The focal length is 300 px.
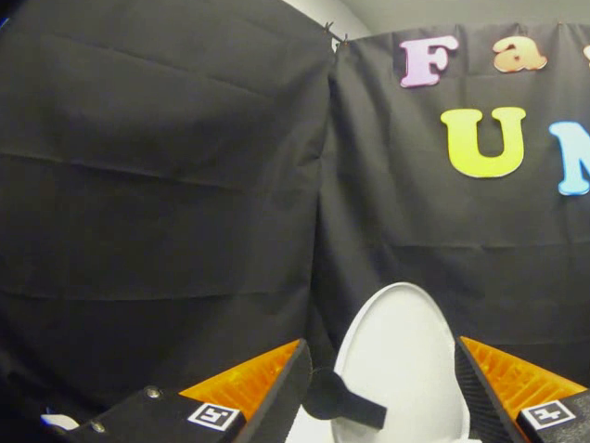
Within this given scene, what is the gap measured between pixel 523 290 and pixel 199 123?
1.183m

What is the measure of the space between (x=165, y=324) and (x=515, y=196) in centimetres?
117.5

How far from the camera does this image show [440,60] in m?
1.059

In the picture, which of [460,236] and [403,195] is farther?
[403,195]

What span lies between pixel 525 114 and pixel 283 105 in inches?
36.88

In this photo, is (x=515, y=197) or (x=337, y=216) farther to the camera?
(x=337, y=216)

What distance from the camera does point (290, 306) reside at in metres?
1.080

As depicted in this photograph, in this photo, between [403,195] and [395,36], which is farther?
[395,36]

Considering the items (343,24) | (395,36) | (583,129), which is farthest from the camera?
(343,24)

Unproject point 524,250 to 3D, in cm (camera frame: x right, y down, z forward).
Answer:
(72.0, 11.4, 76.5)

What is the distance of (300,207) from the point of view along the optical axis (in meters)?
1.163

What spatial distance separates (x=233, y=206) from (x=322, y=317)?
60.0 centimetres

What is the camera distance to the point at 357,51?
4.288ft

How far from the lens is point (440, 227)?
95.3cm

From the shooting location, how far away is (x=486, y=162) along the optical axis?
0.889 metres

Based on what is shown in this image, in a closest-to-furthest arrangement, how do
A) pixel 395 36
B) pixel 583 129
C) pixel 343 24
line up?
pixel 583 129 → pixel 395 36 → pixel 343 24

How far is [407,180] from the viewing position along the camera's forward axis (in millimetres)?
1049

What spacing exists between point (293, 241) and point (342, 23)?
212.4cm

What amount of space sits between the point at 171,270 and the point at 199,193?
261 mm

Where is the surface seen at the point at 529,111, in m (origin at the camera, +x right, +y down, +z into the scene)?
(0.830, -0.483, 0.807)

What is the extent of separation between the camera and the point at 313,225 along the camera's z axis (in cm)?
120.7

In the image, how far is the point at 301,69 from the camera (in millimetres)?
1193

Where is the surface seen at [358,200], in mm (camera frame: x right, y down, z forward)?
(242, -94, 1147)
